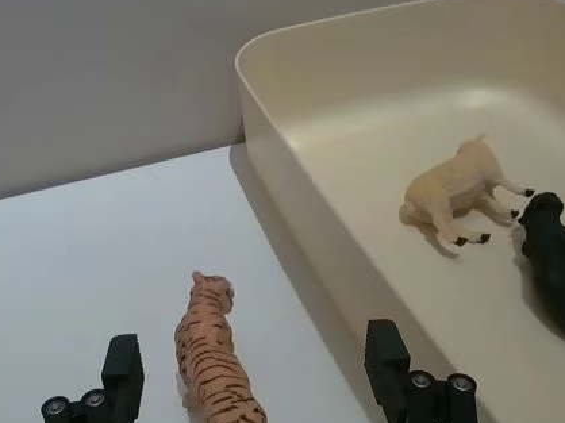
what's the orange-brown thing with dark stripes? It's a toy tiger.
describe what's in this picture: A toy tiger sits on a white surface between two black gripper fingers, next to a cream tub holding a tan hoofed toy animal and a black toy animal.
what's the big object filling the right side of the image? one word Tub
the depth at the cream-yellow rectangular plastic tub @ [402, 11]? 15.0in
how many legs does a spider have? A spider has eight legs.
How far back from the lens is the spot @ [456, 195]? 13.4in
